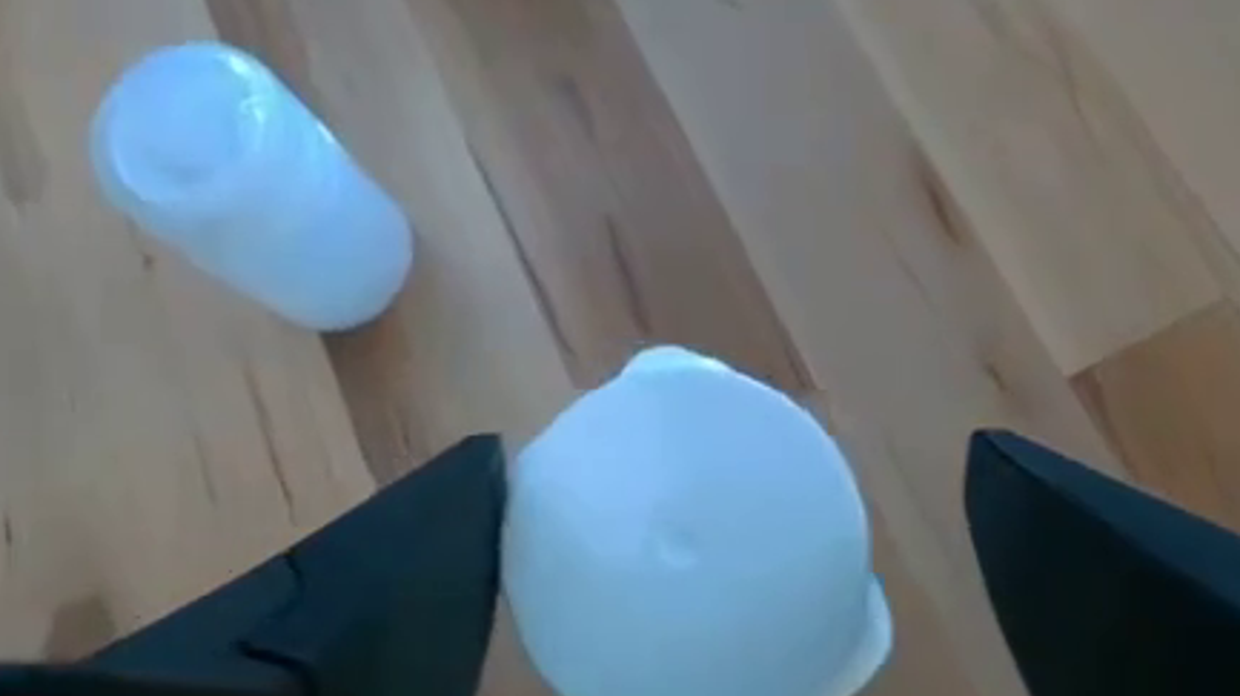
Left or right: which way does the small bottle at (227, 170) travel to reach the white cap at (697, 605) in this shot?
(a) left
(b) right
(b)
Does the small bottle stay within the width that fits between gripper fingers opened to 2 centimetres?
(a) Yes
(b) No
(b)
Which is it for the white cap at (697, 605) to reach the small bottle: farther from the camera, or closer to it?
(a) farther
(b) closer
(a)
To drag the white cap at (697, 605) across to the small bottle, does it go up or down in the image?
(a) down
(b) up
(b)
